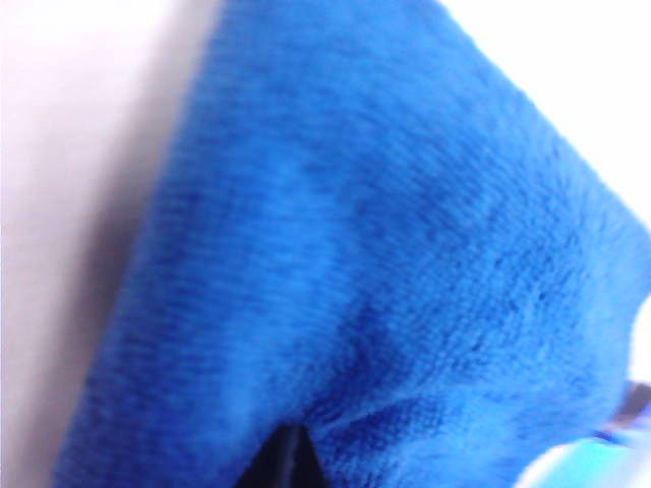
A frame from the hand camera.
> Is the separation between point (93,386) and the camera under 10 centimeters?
yes
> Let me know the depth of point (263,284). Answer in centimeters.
approximately 8.6 centimeters
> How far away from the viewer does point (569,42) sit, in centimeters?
approximately 13.4 centimeters
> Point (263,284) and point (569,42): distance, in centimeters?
approximately 11.5 centimeters
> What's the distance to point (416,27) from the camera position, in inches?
approximately 3.4 inches
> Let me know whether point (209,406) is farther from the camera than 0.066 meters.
yes
